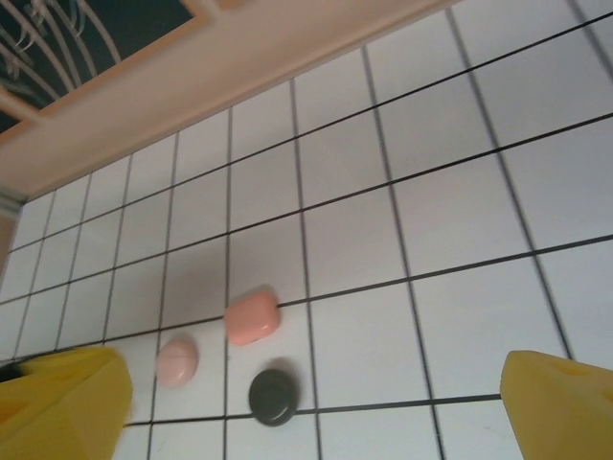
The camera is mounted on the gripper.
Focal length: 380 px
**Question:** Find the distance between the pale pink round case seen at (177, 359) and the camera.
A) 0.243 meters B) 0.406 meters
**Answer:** B)

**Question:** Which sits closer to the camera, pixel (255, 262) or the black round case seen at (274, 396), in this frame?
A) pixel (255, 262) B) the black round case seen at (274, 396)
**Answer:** B)

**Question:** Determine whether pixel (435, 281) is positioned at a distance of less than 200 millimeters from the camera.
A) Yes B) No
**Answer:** B)

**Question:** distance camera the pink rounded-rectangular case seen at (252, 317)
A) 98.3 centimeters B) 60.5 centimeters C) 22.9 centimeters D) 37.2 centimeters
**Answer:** D)

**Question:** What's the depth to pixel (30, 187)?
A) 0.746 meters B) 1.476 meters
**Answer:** A)

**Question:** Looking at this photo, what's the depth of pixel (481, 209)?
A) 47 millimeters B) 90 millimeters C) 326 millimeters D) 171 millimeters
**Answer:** C)

